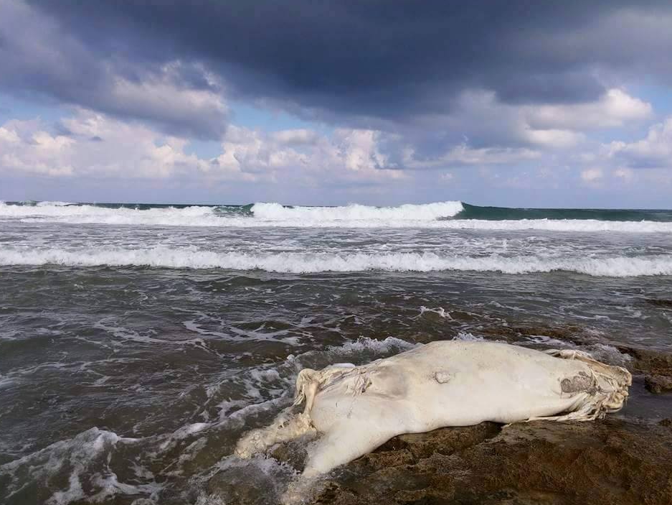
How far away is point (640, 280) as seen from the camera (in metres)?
9.97

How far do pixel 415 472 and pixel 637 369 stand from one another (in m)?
3.36

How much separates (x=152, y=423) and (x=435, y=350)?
234 centimetres

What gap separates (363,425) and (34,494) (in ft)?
6.63

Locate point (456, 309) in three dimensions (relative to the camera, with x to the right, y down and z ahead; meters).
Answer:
(2.00, 0.94, 6.92)

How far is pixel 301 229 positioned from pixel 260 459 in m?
20.0

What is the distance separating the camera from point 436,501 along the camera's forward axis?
90.9 inches

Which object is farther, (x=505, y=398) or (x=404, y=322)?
(x=404, y=322)

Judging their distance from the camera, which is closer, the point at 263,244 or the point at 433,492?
the point at 433,492

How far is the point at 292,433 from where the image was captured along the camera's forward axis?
2930mm

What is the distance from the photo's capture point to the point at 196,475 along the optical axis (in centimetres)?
266

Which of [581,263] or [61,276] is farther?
[581,263]

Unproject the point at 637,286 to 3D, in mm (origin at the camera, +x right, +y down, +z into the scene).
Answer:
(6692, 749, 9260)

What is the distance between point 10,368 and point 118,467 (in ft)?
8.33

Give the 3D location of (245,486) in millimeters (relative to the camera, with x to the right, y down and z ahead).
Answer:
(-540, 1398, 2492)

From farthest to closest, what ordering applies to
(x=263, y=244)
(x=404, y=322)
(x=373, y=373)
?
(x=263, y=244)
(x=404, y=322)
(x=373, y=373)

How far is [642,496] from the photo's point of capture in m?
2.29

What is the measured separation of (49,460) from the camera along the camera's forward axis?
277 cm

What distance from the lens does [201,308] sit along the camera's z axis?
22.7ft

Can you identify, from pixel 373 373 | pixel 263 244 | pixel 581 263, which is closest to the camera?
pixel 373 373

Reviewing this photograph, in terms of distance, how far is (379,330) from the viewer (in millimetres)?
5850

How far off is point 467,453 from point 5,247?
13.8 m

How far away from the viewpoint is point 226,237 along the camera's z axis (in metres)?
17.2
